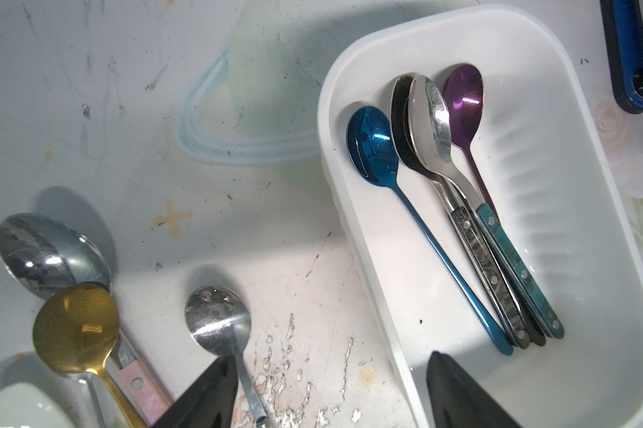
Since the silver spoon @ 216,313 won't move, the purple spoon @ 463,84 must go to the left in the image to meet it.
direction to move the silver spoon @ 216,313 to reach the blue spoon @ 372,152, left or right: right
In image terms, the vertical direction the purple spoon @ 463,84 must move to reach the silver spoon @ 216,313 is down.
